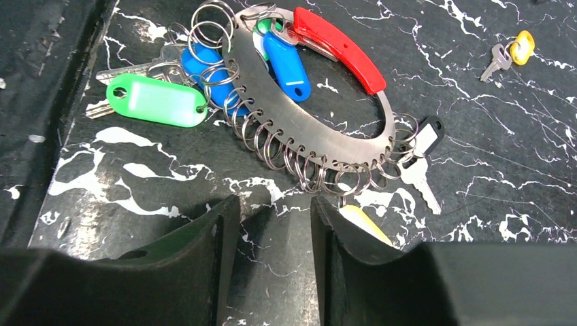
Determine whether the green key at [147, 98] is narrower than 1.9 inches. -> Yes.
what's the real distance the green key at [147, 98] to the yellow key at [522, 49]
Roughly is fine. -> I get 13 inches.
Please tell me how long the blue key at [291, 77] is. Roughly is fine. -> Somewhere around 2 inches.
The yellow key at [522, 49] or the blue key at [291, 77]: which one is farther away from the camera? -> the yellow key
